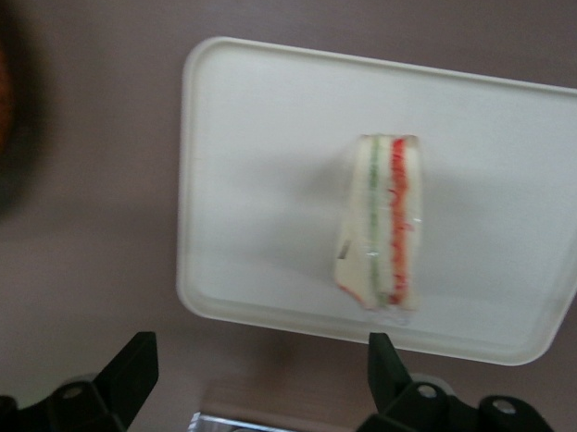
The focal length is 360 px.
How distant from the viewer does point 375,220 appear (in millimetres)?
267

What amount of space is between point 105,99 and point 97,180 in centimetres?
7.7

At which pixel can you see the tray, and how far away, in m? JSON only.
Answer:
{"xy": [261, 180], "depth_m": 0.332}

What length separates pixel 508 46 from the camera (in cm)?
27.8

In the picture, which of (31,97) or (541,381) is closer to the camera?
(31,97)

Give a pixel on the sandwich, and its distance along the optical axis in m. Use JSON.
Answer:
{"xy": [382, 222], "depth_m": 0.265}

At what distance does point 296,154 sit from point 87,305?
0.288m

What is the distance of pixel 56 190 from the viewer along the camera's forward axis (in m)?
0.353

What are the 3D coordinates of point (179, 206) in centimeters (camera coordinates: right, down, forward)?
(-10.5, -0.9, 34.8)

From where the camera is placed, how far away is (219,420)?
0.434m

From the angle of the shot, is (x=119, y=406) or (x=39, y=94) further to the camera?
(x=39, y=94)

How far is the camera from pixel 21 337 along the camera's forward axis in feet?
1.380

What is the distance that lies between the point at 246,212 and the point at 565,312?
327 millimetres

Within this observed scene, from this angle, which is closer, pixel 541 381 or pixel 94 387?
pixel 94 387

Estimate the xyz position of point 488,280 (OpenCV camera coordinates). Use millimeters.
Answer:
(194, 63, 343)

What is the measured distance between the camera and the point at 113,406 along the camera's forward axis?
113 millimetres

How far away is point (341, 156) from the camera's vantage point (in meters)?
0.318

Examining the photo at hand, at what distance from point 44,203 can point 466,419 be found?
1.307ft

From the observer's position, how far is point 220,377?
16.32 inches
